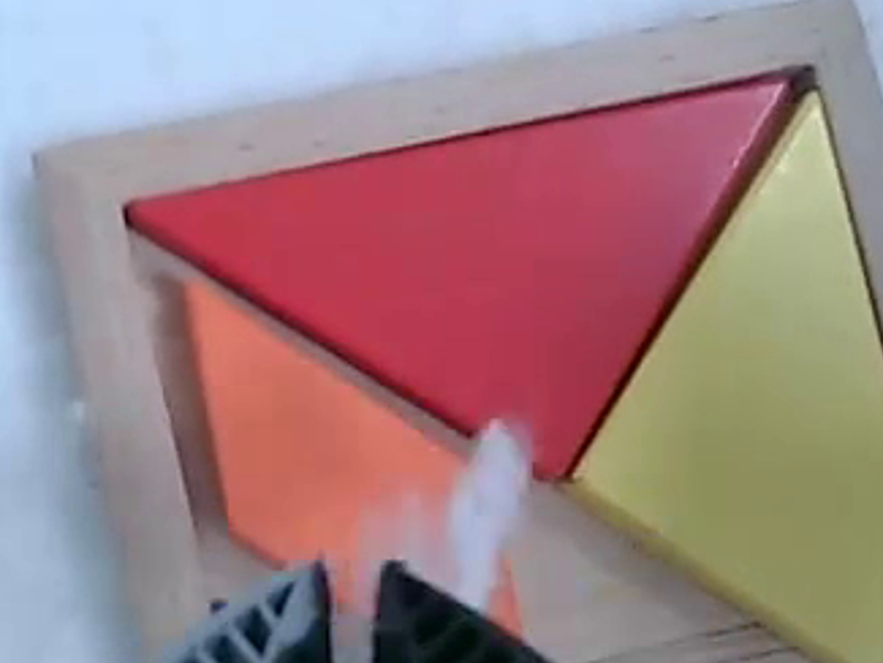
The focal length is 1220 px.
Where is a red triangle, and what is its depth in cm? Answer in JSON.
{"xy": [495, 275], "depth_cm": 17.5}
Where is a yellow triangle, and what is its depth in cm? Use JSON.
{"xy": [748, 446], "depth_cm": 17.6}
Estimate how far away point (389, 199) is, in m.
0.17
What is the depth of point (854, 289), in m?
0.18
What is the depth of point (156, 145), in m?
0.17
